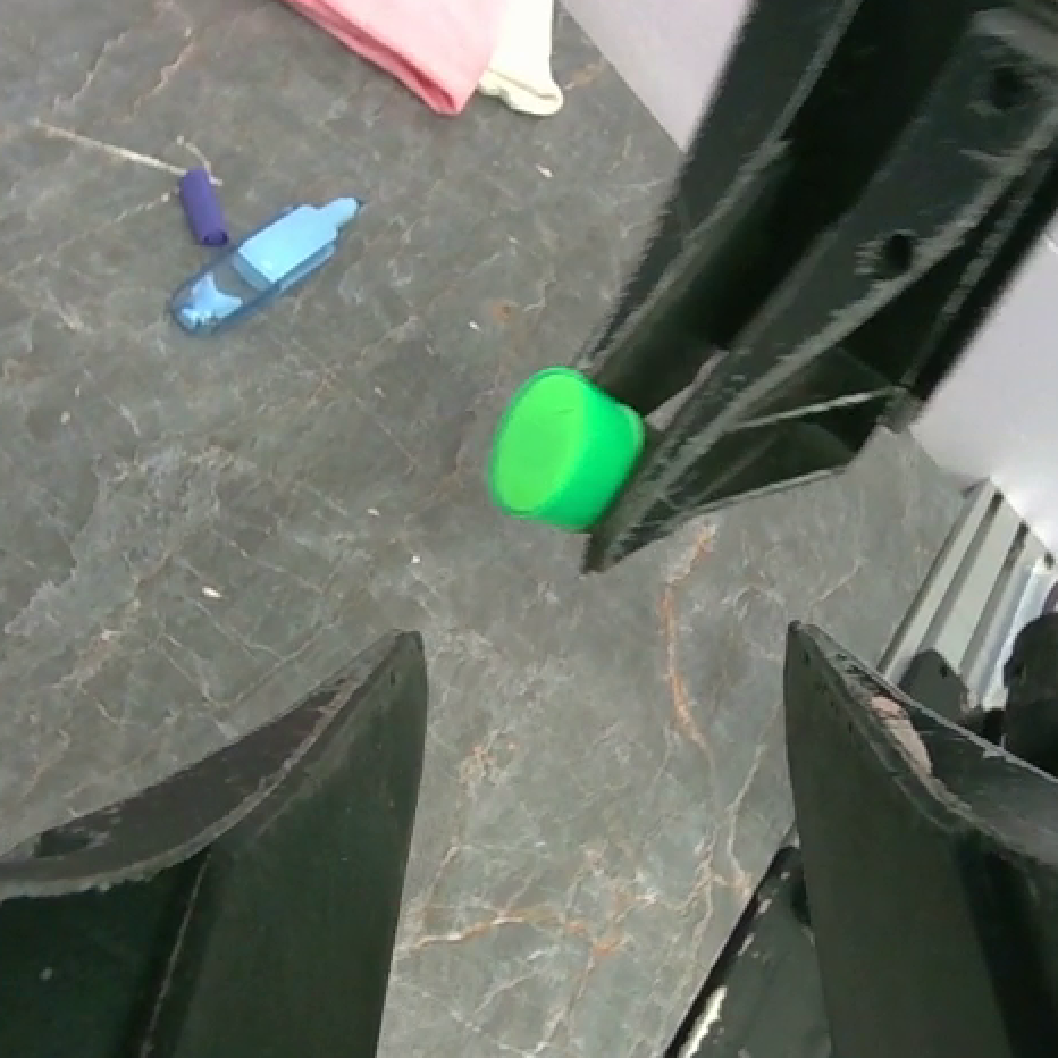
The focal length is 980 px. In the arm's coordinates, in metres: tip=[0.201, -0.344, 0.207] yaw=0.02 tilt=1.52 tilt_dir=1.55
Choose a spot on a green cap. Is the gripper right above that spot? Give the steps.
Green cap: at (571, 434)
Going straight down, the gripper lands at: (222, 927)
Error right in the picture ≈ -0.008 m (measured parallel to the ground, though from here the point appears right of the landing spot)
Error up in the picture ≈ 0.038 m
Picture right, in the arm's axes = (cos(yaw), sin(yaw)) = (cos(0.02), sin(0.02)) = (1.000, 0.020)
Picture up, in the arm's axes = (-sin(yaw), cos(yaw)) = (-0.020, 1.000)
Move = error right × picture right + error up × picture up = -0.008 × (1.000, 0.020) + 0.038 × (-0.020, 1.000) = (-0.009, 0.038) m
Target = tip + move = (0.201, -0.344) + (-0.009, 0.038) = (0.192, -0.306) m
Length of the move = √((-0.009)² + 0.038²) = 0.039 m
Lined up (within 0.02 m)? 0.039 ≥ 0.02, so no
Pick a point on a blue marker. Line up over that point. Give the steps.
Blue marker: at (284, 250)
Going straight down, the gripper lands at: (222, 927)
Error right in the picture ≈ -0.037 m (measured parallel to the ground, though from here the point appears right of the landing spot)
Error up in the picture ≈ 0.250 m
Picture right, in the arm's axes = (cos(yaw), sin(yaw)) = (cos(0.02), sin(0.02)) = (1.000, 0.020)
Picture up, in the arm's axes = (-sin(yaw), cos(yaw)) = (-0.020, 1.000)
Move = error right × picture right + error up × picture up = -0.037 × (1.000, 0.020) + 0.250 × (-0.020, 1.000) = (-0.042, 0.249) m
Target = tip + move = (0.201, -0.344) + (-0.042, 0.249) = (0.159, -0.095) m
Length of the move = √((-0.042)² + 0.249²) = 0.253 m
Lined up before the move (within 0.02 m)? 0.253 ≥ 0.02, so no
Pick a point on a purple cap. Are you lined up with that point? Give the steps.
Purple cap: at (196, 185)
Going straight down, the gripper lands at: (222, 927)
Error right in the picture ≈ -0.076 m
Error up in the picture ≈ 0.269 m
Picture right, in the arm's axes = (cos(yaw), sin(yaw)) = (cos(0.02), sin(0.02)) = (1.000, 0.020)
Picture up, in the arm's axes = (-sin(yaw), cos(yaw)) = (-0.020, 1.000)
Move = error right × picture right + error up × picture up = -0.076 × (1.000, 0.020) + 0.269 × (-0.020, 1.000) = (-0.081, 0.267) m
Target = tip + move = (0.201, -0.344) + (-0.081, 0.267) = (0.120, -0.077) m
Length of the move = √((-0.081)² + 0.267²) = 0.279 m
Lined up (within 0.02 m)? 0.279 ≥ 0.02, so no
